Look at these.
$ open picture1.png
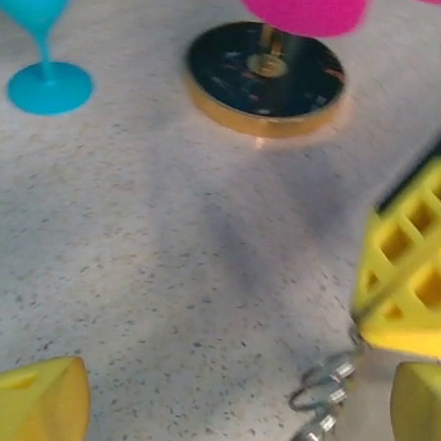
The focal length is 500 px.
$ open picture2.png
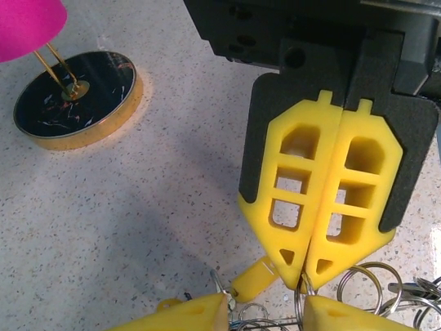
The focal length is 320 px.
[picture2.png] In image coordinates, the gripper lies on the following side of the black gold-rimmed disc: right.
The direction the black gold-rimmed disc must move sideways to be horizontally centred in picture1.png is left.
